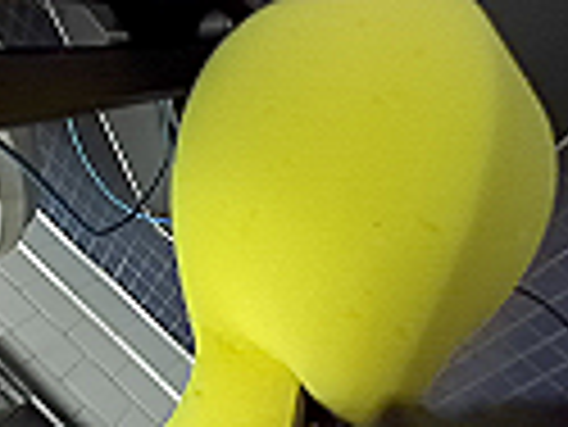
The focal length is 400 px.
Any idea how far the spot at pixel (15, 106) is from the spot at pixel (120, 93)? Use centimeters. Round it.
4 centimeters
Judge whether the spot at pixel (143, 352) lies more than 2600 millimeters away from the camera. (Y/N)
N
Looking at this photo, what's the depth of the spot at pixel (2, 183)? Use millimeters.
489 millimeters
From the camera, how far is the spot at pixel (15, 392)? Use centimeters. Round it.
96 centimeters
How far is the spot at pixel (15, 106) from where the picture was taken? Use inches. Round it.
4 inches
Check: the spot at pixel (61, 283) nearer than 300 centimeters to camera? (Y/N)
Y
